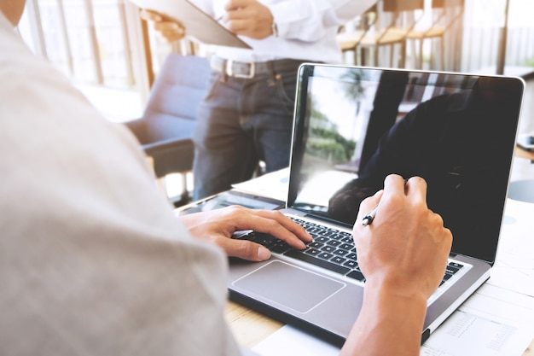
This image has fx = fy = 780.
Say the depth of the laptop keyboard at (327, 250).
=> ~96.9 cm
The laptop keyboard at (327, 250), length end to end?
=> ~27.6 cm
